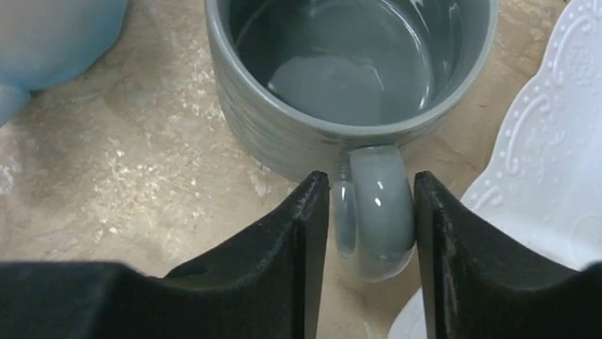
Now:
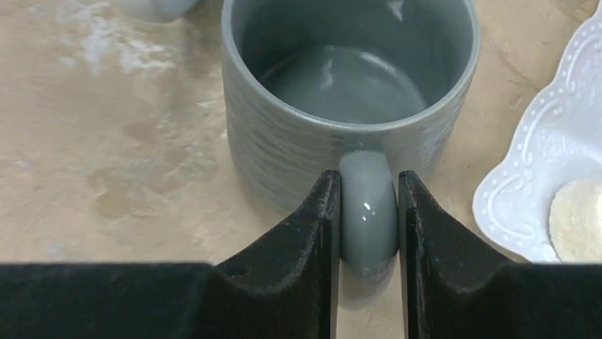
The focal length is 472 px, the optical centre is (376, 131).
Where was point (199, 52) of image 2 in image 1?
[36, 169]
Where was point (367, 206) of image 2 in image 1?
moved
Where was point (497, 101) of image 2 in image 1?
hidden
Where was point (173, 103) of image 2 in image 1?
[3, 242]
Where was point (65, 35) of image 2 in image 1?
out of view
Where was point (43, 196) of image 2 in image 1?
out of view
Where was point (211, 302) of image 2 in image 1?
on the gripper
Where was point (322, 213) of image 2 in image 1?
on the gripper
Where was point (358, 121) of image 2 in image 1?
hidden
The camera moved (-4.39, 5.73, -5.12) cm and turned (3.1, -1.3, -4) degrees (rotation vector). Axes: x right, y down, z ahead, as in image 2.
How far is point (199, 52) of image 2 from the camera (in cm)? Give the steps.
In image 1: (36, 169)
Lens distortion: small
Without the rotation = (36, 169) rotated by (-3.1, 1.3, 4) degrees = (48, 171)
Shift in x = 48 − 199 = -151 px
Pixels from centre = 48 − 376 = -328 px
Depth = (focal length × move right − pixels from centre × move ahead) ÷ shift = (472 × (-4.39) − (-328) × (-5.12)) ÷ (-151) = (-2072.08 − 1679.36) ÷ (-151) = -3751.44 ÷ (-151) = 24.8 cm
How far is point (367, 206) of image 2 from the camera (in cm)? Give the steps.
In image 1: it moved, so can't triangulate
Depth ≈ 13.5 cm
